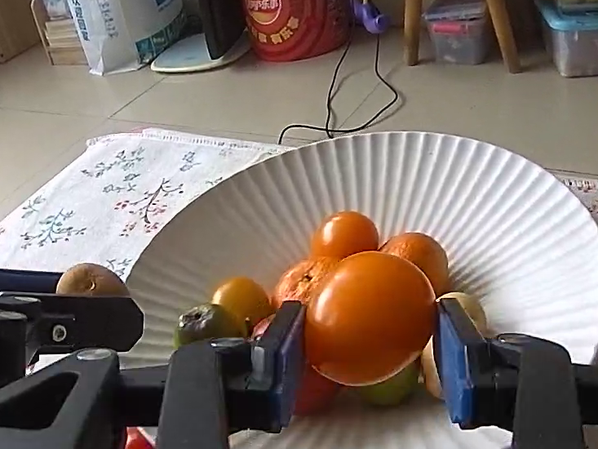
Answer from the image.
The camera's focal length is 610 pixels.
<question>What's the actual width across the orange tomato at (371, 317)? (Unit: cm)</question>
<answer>Edge to edge, the orange tomato at (371, 317) spans 2.8 cm.</answer>
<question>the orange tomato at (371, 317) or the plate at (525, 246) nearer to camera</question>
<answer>Out of the orange tomato at (371, 317) and the plate at (525, 246), closest to the camera is the orange tomato.</answer>
